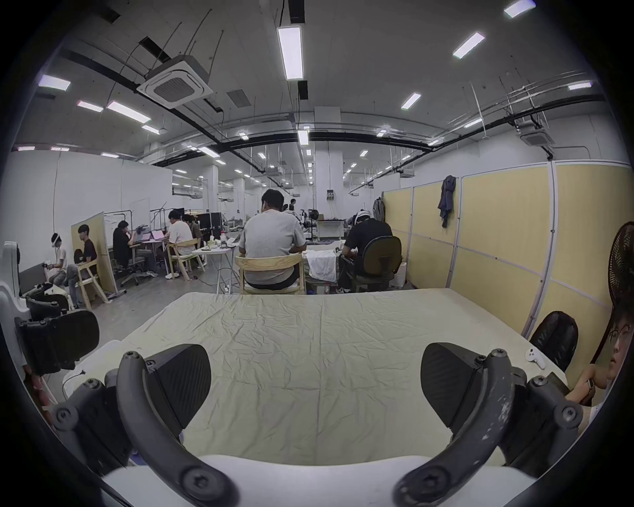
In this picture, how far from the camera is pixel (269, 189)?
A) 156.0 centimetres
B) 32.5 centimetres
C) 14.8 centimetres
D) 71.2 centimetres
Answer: A)
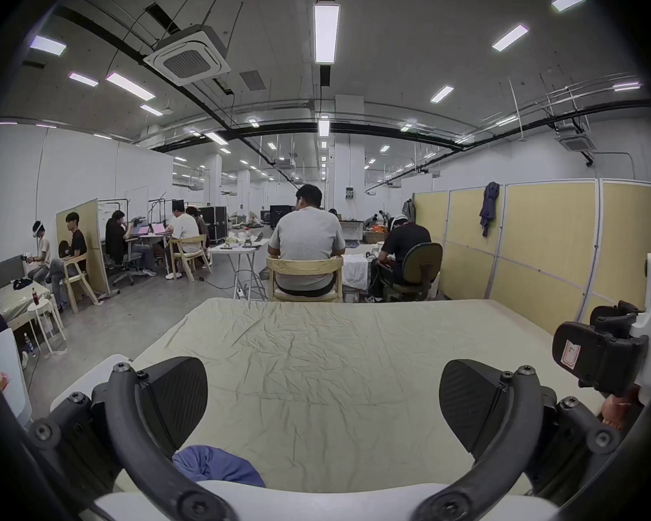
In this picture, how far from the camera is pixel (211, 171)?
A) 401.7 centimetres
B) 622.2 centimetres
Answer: B)
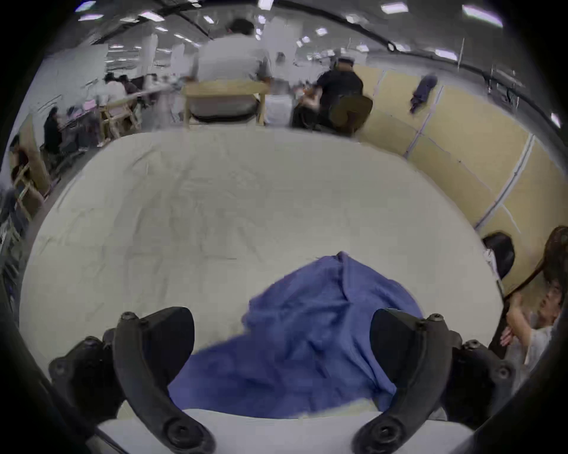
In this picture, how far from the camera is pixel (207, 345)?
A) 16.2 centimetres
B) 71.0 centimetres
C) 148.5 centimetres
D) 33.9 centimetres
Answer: A)
